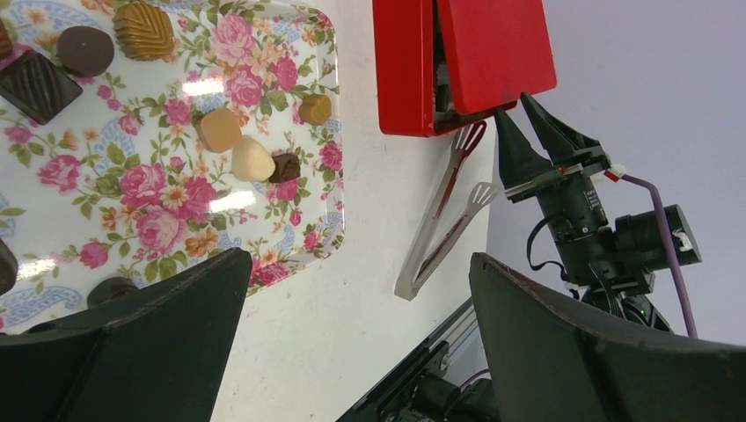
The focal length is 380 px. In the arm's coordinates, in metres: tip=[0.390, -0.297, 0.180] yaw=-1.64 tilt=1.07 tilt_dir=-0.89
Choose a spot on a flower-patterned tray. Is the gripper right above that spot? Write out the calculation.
Flower-patterned tray: pixel (125, 204)
Spot straight below the gripper: (163, 204)
Gap right in the image ≈ -0.022 m
Gap up in the image ≈ 0.003 m
Image right, in the arm's axes = (cos(yaw), sin(yaw)) = (cos(-1.64), sin(-1.64)) = (-0.069, -0.998)
Image up, in the arm's axes = (-sin(yaw), cos(yaw)) = (0.998, -0.069)
Move = gap right * image right + gap up * image up = -0.022 * (-0.069, -0.998) + 0.003 * (0.998, -0.069) = (0.005, 0.022) m
Target = tip + move = (0.390, -0.297) + (0.005, 0.022) = (0.395, -0.275) m
Length of the move = sqrt(0.005^2 + 0.022^2) = 0.023 m
Lined up (within 0.02 m)? 0.023 >= 0.02, so no
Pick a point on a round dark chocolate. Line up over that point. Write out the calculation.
Round dark chocolate: pixel (86, 44)
Spot straight below the gripper: (163, 204)
Gap right in the image ≈ -0.034 m
Gap up in the image ≈ 0.090 m
Image right, in the arm's axes = (cos(yaw), sin(yaw)) = (cos(-1.64), sin(-1.64)) = (-0.069, -0.998)
Image up, in the arm's axes = (-sin(yaw), cos(yaw)) = (0.998, -0.069)
Move = gap right * image right + gap up * image up = -0.034 * (-0.069, -0.998) + 0.090 * (0.998, -0.069) = (0.092, 0.028) m
Target = tip + move = (0.390, -0.297) + (0.092, 0.028) = (0.482, -0.269) m
Length of the move = sqrt(0.092^2 + 0.028^2) = 0.096 m
Lined up before the move (within 0.02 m)? 0.096 >= 0.02, so no
